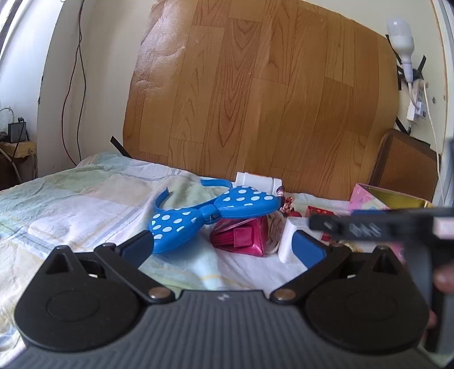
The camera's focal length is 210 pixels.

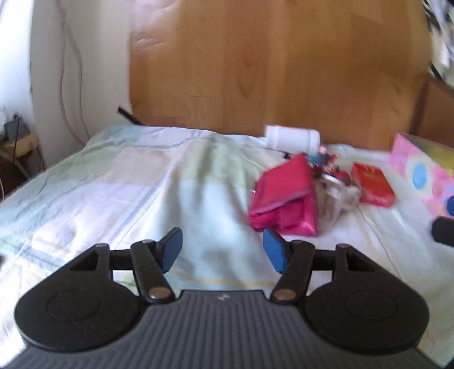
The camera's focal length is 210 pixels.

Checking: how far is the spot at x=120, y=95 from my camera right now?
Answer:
The spot at x=120, y=95 sits about 46.4 centimeters away.
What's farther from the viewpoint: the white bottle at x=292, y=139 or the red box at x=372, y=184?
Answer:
The more distant is the white bottle.
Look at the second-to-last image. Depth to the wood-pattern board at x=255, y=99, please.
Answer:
Looks like 47.5 centimeters.
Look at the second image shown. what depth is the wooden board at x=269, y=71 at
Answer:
Looks like 38.0 centimeters.
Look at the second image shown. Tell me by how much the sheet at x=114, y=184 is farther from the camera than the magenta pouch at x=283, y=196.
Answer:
About 8.9 centimeters.
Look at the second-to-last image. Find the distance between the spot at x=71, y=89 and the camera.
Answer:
Around 48.8 centimeters.
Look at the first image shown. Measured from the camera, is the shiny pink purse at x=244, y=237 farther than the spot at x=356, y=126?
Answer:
no
